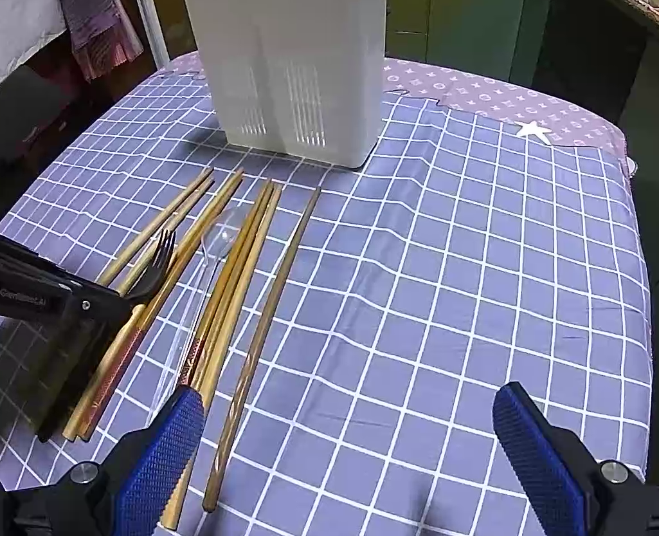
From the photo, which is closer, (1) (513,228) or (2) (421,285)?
(2) (421,285)

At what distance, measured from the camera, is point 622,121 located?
735 mm

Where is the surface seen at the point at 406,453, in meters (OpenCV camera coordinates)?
(0.038, 0.093, 0.181)

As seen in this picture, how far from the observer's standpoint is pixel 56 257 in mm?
280

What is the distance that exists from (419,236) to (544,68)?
4.499ft

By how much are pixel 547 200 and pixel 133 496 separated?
31.9 centimetres

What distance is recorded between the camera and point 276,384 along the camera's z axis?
0.208 m

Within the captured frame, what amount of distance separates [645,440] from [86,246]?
0.426 m

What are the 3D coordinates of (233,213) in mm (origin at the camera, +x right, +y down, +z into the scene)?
(-72, -41, 289)

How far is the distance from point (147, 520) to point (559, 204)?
0.324 m

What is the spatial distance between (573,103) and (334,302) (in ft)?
3.908

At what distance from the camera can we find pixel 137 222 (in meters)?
0.294

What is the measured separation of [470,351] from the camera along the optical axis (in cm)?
21.1

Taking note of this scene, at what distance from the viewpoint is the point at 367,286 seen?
24.1 cm

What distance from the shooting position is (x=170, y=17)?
3.562 ft

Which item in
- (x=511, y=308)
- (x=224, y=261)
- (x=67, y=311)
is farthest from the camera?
(x=224, y=261)

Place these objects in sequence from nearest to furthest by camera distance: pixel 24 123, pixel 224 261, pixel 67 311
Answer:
pixel 24 123, pixel 67 311, pixel 224 261

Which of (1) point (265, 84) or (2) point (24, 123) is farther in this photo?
(1) point (265, 84)

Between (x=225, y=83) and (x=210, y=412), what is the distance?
0.789 feet

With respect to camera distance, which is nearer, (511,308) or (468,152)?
(511,308)

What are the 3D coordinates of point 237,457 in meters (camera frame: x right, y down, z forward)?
(-0.048, 0.097, 0.185)

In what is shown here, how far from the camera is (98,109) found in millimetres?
1306

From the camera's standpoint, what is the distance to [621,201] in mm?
274
